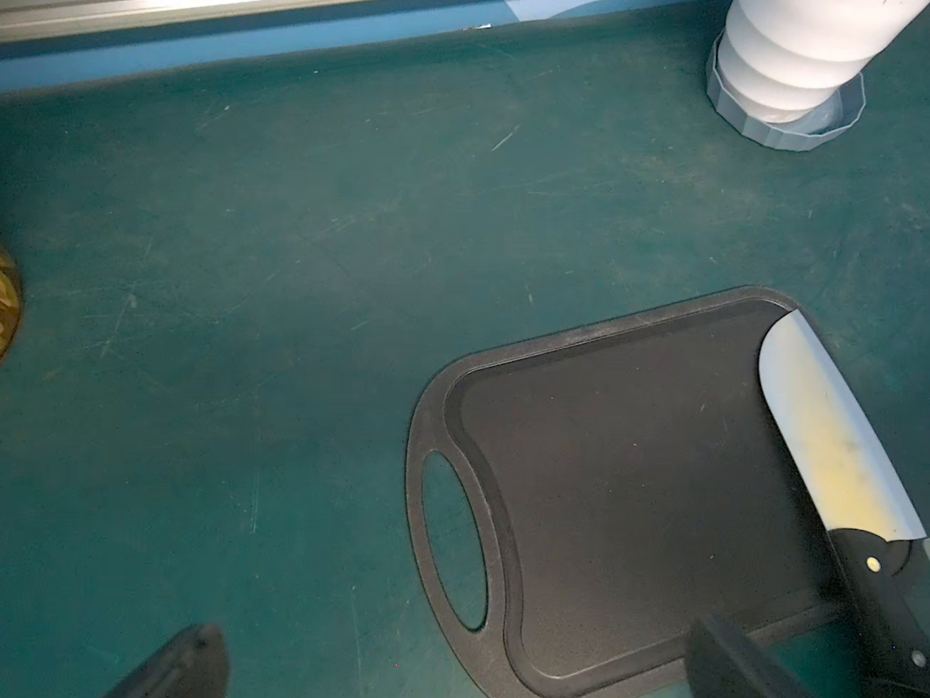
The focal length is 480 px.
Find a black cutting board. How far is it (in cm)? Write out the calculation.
Pixel: (607, 437)
Edges: (417, 563), (795, 468)
Apparent span = sqrt((795 - 417)^2 + (563 - 468)^2) = 390 px
Real span: about 24.6 cm
Distance = focal length * real span / apparent span = 480 * 24.6 / 390 = 30.3 cm
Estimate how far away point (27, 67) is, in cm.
36.3
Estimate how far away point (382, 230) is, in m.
0.346
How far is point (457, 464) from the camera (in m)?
0.295
